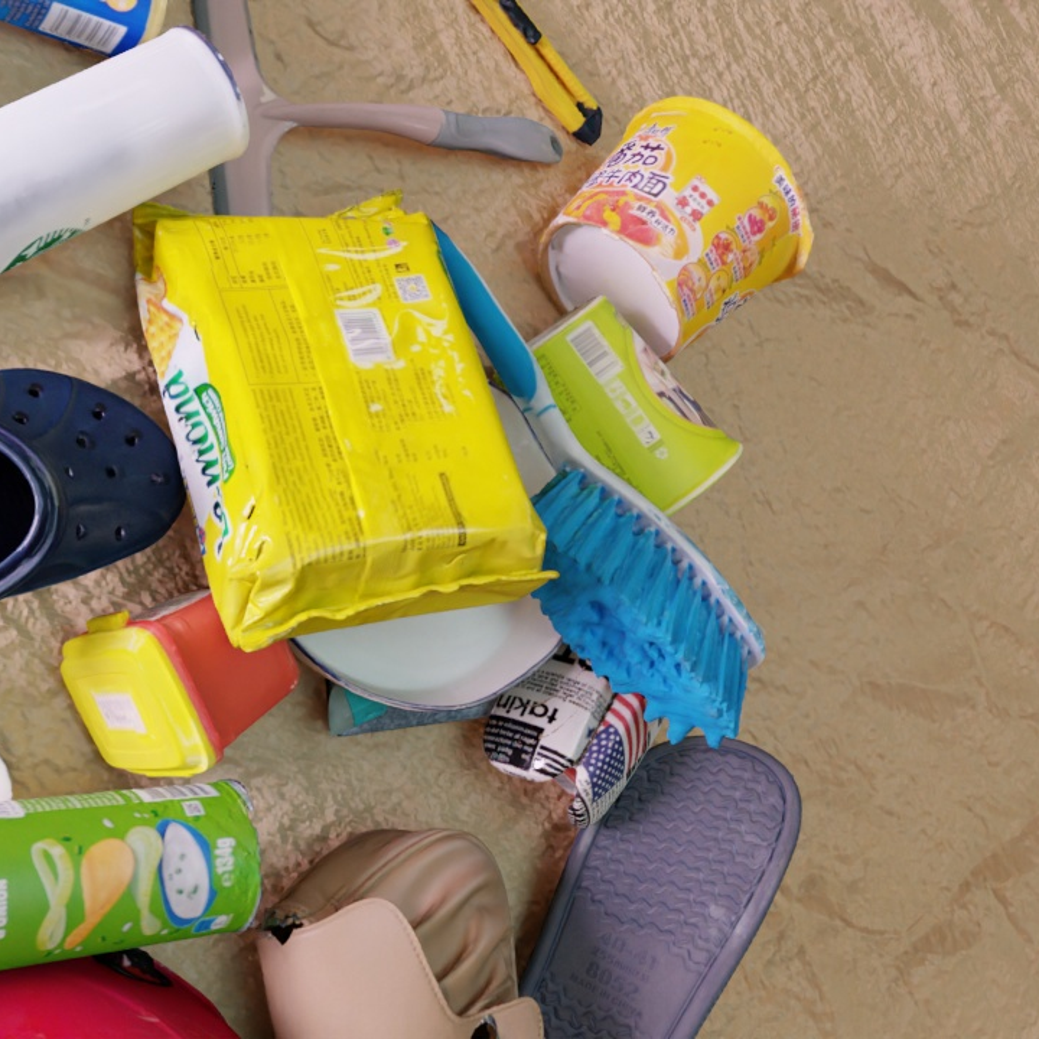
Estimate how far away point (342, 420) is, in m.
0.599
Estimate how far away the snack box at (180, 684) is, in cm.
62.5
